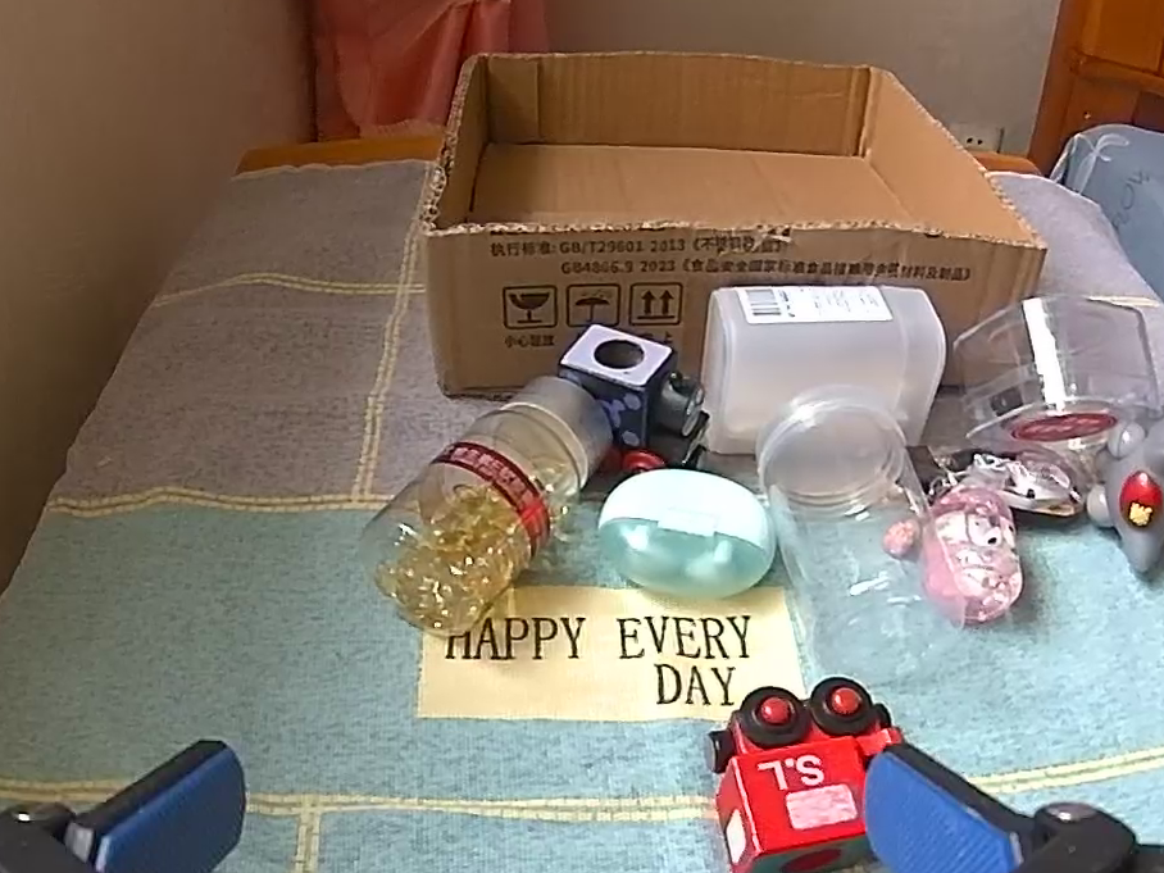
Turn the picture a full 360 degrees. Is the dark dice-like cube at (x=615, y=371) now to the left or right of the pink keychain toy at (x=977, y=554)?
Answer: left
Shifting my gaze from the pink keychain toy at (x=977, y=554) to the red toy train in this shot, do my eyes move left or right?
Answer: left
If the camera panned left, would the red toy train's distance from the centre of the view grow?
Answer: yes
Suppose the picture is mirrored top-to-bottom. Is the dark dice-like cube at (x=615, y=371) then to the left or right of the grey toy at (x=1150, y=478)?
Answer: left
